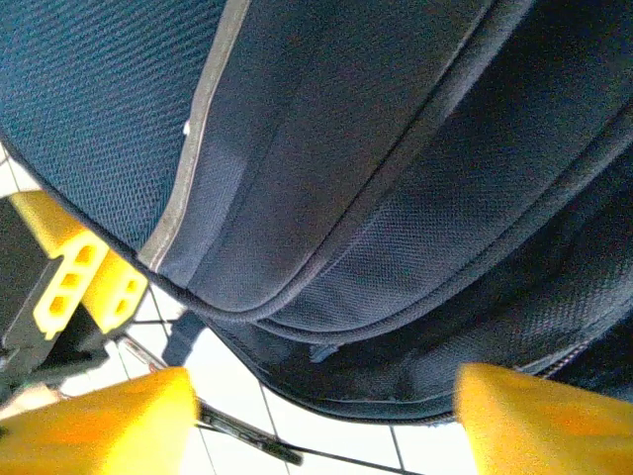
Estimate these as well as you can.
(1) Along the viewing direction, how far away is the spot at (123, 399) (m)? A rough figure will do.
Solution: 0.07
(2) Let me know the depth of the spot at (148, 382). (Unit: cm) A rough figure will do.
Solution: 8
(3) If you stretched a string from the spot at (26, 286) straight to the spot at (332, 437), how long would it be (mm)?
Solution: 195
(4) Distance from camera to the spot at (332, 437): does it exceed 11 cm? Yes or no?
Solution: Yes.
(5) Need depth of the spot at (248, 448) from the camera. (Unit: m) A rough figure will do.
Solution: 0.31
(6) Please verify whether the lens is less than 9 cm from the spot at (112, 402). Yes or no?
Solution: Yes.
